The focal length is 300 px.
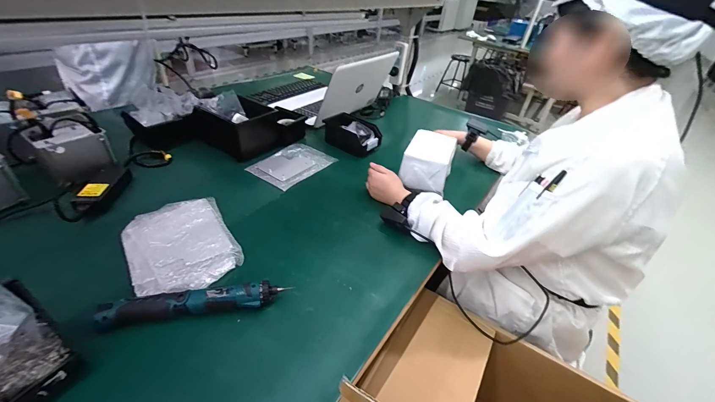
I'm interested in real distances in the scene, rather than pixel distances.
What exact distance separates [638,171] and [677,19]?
0.233 m

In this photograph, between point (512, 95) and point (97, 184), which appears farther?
point (512, 95)

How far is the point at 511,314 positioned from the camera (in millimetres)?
667

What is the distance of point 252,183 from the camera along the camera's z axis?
31.05 inches

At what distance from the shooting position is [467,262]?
58.3 cm

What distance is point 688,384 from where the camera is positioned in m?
1.738

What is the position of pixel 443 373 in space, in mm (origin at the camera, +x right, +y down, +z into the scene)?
(160, 322, 567)

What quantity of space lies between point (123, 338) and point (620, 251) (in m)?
0.801

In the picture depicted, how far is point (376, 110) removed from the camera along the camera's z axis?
1211 mm

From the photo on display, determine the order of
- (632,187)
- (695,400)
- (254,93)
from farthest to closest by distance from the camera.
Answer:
1. (695,400)
2. (254,93)
3. (632,187)

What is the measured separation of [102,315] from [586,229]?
0.763 metres

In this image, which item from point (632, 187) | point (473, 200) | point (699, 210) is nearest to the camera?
point (632, 187)

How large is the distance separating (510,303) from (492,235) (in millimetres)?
210

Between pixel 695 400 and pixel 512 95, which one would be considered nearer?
pixel 695 400

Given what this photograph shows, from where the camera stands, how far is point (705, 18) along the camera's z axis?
1.475 feet

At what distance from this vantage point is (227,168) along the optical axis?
834mm

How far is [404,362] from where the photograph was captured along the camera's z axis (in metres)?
0.573

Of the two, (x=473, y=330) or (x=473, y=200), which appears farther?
(x=473, y=200)

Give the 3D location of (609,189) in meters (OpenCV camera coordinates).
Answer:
(0.386, -0.018, 0.466)

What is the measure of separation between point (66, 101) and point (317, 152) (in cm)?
66.9

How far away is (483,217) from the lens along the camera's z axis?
1.934 ft

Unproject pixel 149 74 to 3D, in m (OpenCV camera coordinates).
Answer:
(-0.775, -0.473, 1.135)

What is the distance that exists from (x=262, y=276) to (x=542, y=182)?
51.5cm
